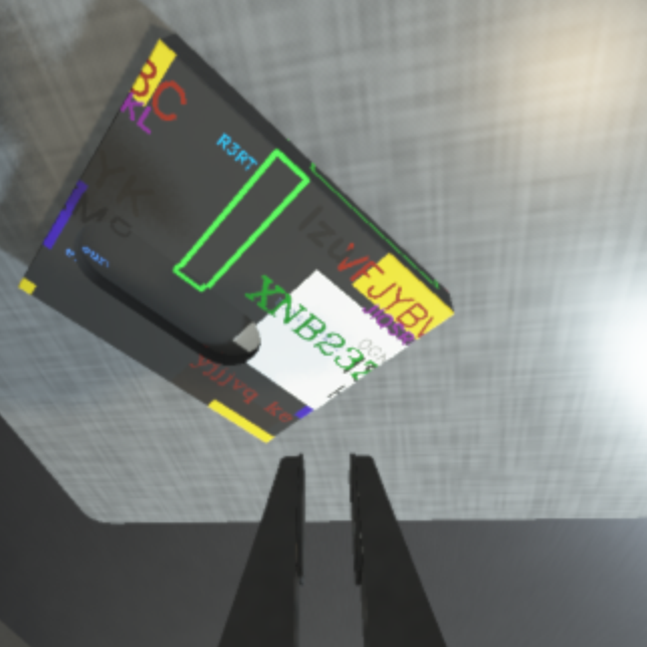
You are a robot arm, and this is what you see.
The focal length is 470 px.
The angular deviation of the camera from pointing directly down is 37°.
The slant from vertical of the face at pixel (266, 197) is 90°.
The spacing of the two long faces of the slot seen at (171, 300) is 3 cm.
